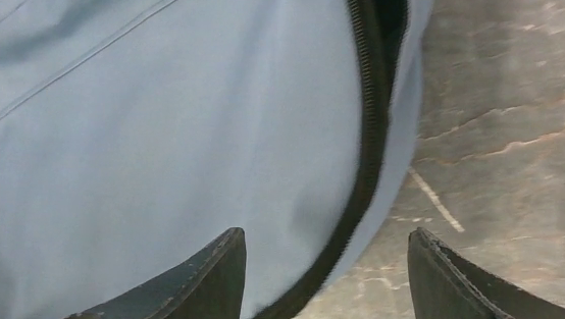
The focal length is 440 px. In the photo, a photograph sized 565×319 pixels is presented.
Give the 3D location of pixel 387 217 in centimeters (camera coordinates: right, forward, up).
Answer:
(6.7, 27.2, -3.7)

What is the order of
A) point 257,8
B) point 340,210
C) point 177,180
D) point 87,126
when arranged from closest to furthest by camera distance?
point 340,210 < point 257,8 < point 177,180 < point 87,126

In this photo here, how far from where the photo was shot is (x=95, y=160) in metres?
0.260

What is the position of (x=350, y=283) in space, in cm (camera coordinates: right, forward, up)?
(4.5, 28.2, -8.2)

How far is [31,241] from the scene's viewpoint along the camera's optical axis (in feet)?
0.919

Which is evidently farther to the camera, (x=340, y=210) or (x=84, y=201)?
(x=84, y=201)

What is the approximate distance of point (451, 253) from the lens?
0.110 metres

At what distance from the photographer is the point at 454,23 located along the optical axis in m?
0.257

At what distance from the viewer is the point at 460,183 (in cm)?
25.6

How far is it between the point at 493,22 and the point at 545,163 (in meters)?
0.087

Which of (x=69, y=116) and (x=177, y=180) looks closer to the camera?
(x=177, y=180)

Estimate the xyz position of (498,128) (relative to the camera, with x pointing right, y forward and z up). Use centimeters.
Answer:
(12.7, 24.7, 1.8)

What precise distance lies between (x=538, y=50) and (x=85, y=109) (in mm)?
259

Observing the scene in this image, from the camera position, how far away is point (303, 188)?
189 mm

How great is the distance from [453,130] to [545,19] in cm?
7.9

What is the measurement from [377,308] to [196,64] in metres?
0.183

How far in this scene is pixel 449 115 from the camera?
0.847 ft

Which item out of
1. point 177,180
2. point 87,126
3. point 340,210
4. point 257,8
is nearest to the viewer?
point 340,210

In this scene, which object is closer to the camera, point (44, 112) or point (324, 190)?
point (324, 190)

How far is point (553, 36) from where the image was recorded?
236 millimetres

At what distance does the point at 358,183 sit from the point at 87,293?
17.7cm

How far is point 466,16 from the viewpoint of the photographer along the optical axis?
0.254 metres

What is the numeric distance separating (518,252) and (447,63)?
0.120 metres
